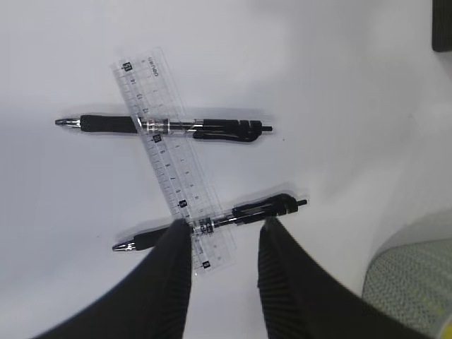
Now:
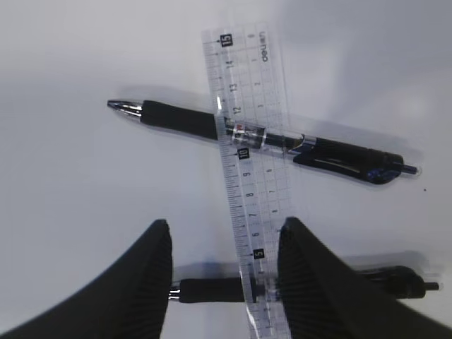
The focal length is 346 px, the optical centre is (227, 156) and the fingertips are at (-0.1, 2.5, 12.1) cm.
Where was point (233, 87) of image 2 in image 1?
[139, 96]
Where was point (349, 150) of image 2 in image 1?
[226, 123]
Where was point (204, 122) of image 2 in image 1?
[126, 123]
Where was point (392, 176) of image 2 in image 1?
[257, 135]
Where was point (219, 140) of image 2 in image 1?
[139, 132]
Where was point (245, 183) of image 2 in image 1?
[163, 157]
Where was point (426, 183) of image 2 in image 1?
[282, 136]
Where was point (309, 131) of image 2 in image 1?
[199, 115]
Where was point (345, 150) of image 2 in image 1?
[224, 124]
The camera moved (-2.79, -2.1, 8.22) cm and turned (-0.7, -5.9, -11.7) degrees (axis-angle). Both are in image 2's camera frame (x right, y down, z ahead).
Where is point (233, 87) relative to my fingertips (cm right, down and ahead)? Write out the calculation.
In image 1: (139, 96)
Lens distortion: small
With the camera's turn undone = (139, 96) rotated by (0.7, 5.9, 11.7) degrees = (190, 80)
Parallax in x = 190 - 233 = -43 px
Pixels from centre = 190 - 227 = -37 px
Depth = (focal length * move right - pixels from centre * move ahead) / parallax = (346 * (-2.79) - (-37) * 8.22) / (-43) = (-965.34 - (-304.14)) / (-43) = -661.2 / (-43) = 15.4 cm
Right of the camera = (x - centre x) * depth / focal length = (233 - 227) * 15.4 / 346 = 0.3 cm
Down from the camera = (y - centre y) * depth / focal length = (87 - 156) * 15.4 / 346 = -3.1 cm
From the fingertips = (right, down, depth) - fingertips = (0.3, -3.1, 15.4) - (-0.1, 2.5, 12.1) = (0.4, -5.6, 3.3) cm
Between the fingers? no
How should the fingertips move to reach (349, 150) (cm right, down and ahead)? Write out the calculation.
In image 1: (226, 123)
Lens distortion: small
With the camera's turn undone = (226, 123) rotated by (0.7, 5.9, 11.7) degrees = (269, 123)
Parallax in x = 269 - 349 = -80 px
Pixels from centre = 269 - 227 = 42 px
Depth = (focal length * move right - pixels from centre * move ahead) / parallax = (346 * (-2.79) - 42 * 8.22) / (-80) = (-965.34 - 345.24) / (-80) = -1310.58 / (-80) = 16.4 cm
Right of the camera = (x - centre x) * depth / focal length = (349 - 227) * 16.4 / 346 = 5.8 cm
Down from the camera = (y - centre y) * depth / focal length = (150 - 156) * 16.4 / 346 = -0.3 cm
From the fingertips = (right, down, depth) - fingertips = (5.8, -0.3, 16.4) - (-0.1, 2.5, 12.1) = (5.9, -2.8, 4.3) cm
Between the fingers? no
